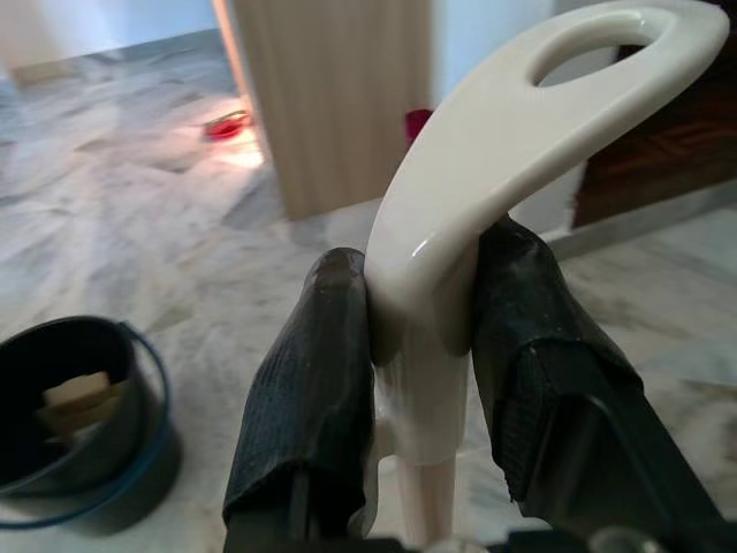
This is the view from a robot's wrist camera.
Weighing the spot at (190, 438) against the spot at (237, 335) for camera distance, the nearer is the spot at (190, 438).
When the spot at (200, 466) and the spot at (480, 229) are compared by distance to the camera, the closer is the spot at (480, 229).
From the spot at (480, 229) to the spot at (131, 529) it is 96 centimeters.
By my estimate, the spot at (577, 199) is 98 centimeters from the camera.
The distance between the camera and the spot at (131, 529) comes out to 80 centimeters.
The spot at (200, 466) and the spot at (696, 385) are 91 centimeters apart.
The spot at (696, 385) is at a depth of 84 centimeters.
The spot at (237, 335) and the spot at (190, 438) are 23 centimeters apart.
